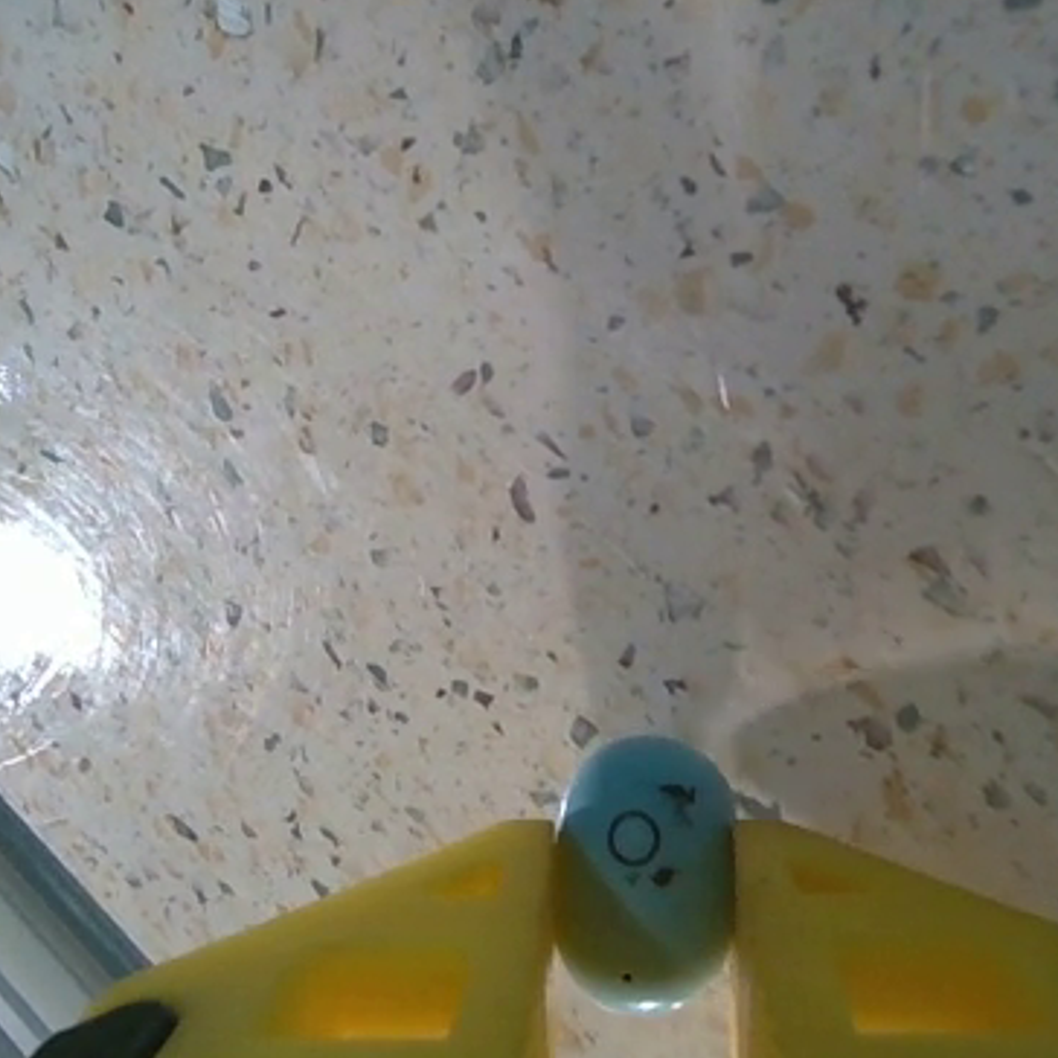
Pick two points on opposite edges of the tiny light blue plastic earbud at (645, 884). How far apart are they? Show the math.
True size ≈ 2.1 cm
Opposite edges: (645, 736), (645, 1010)
Size in the image = 1010 − 736 = 274 px
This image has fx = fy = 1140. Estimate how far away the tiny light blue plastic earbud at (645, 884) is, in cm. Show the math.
Depth = focal length × true size ÷ size in the image = 1140 × 2.1 ÷ 274 = 8.7 cm
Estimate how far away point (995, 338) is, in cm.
7.7
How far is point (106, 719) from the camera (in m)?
0.149
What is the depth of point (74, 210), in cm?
12.3
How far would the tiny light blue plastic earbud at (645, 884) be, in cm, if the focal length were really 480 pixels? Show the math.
Depth = focal length × true size ÷ size in the image = 480 × 2.1 ÷ 274 = 3.7 cm
